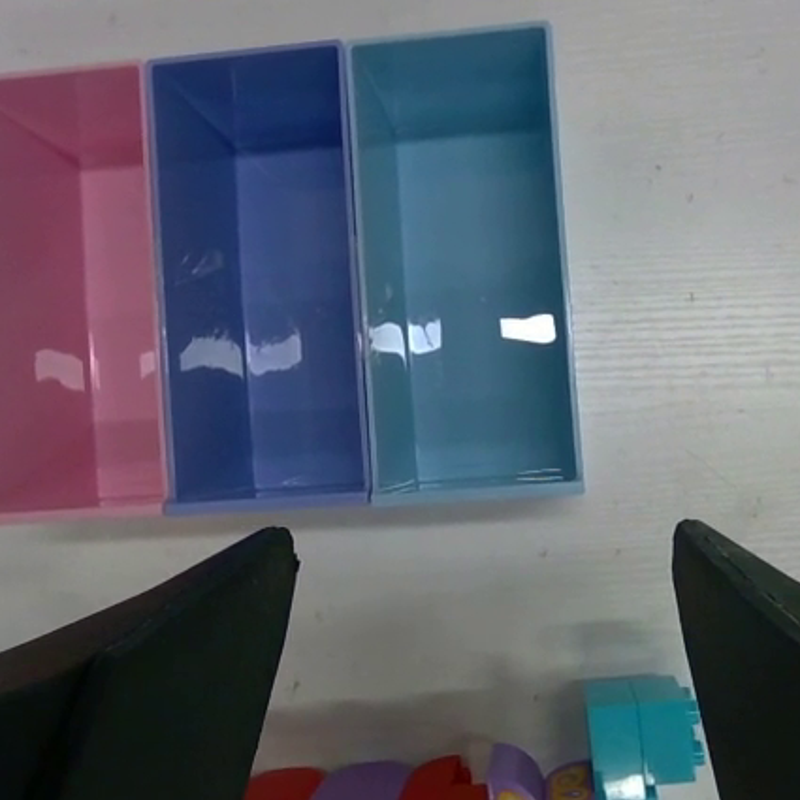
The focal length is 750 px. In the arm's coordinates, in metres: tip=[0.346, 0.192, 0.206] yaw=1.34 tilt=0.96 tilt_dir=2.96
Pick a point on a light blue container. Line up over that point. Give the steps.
Light blue container: pixel (452, 110)
Where the gripper would land: (529, 520)
Offset right in the image ≈ -0.028 m
Offset up in the image ≈ 0.171 m
Image right, in the arm's axes = (cos(yaw), sin(yaw)) = (cos(1.34), sin(1.34)) = (0.229, 0.973)
Image up, in the arm's axes = (-sin(yaw), cos(yaw)) = (-0.973, 0.229)
Move = offset right * image right + offset up * image up = -0.028 * (0.229, 0.973) + 0.171 * (-0.973, 0.229) = (-0.173, 0.012) m
Target = tip + move = (0.346, 0.192) + (-0.173, 0.012) = (0.173, 0.204) m
Distance to move = sqrt((-0.173)^2 + 0.012^2) = 0.173 m
Lined up to begin with (within 0.02 m)? 0.173 >= 0.02, so no
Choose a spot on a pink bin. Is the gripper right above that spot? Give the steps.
Pink bin: pixel (59, 232)
Where the gripper would land: (529, 520)
Offset right in the image ≈ -0.202 m
Offset up in the image ≈ 0.127 m
Image right, in the arm's axes = (cos(yaw), sin(yaw)) = (cos(1.34), sin(1.34)) = (0.229, 0.973)
Image up, in the arm's axes = (-sin(yaw), cos(yaw)) = (-0.973, 0.229)
Move = offset right * image right + offset up * image up = -0.202 * (0.229, 0.973) + 0.127 * (-0.973, 0.229) = (-0.170, -0.167) m
Target = tip + move = (0.346, 0.192) + (-0.170, -0.167) = (0.176, 0.025) m
Distance to move = sqrt((-0.170)^2 + (-0.167)^2) = 0.238 m
Lined up (within 0.02 m)? 0.238 >= 0.02, so no
